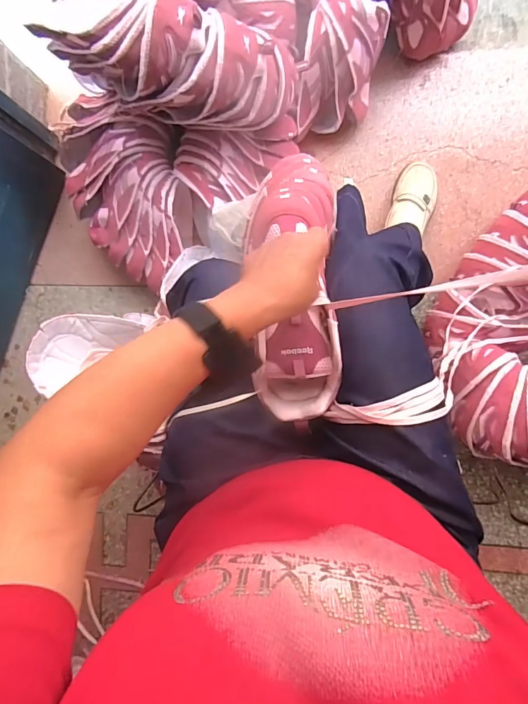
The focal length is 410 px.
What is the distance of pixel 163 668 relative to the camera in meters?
0.179

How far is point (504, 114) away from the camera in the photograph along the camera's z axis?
0.907 m

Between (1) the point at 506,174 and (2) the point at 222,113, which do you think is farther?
(1) the point at 506,174

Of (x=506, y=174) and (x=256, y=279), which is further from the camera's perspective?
(x=506, y=174)

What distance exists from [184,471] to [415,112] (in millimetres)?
917

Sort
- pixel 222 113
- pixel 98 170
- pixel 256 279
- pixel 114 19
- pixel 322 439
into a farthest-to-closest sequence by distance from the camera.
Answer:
1. pixel 98 170
2. pixel 222 113
3. pixel 114 19
4. pixel 322 439
5. pixel 256 279

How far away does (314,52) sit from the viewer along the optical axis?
811 millimetres

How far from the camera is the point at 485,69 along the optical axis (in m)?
0.933

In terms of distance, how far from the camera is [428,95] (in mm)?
932

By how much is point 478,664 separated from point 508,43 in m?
1.234

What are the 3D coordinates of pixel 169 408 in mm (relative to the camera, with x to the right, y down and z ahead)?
(-69, 41, 299)

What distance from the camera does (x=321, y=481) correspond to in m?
0.373

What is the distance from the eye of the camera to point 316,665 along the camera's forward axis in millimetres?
183

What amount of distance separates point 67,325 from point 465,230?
0.810 metres

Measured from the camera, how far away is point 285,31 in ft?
2.729

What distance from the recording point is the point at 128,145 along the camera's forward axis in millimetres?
824

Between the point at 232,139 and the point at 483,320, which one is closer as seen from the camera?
the point at 483,320

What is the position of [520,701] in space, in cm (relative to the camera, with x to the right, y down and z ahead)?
(10.4, 14.2, 17.3)

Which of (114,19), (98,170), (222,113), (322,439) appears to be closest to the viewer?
(322,439)

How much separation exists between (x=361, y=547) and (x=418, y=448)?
0.182 m

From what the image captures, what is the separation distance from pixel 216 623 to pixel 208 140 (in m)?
0.852

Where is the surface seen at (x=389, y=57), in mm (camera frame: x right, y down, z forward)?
(279, -654, 917)

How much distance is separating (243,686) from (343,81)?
3.104 feet
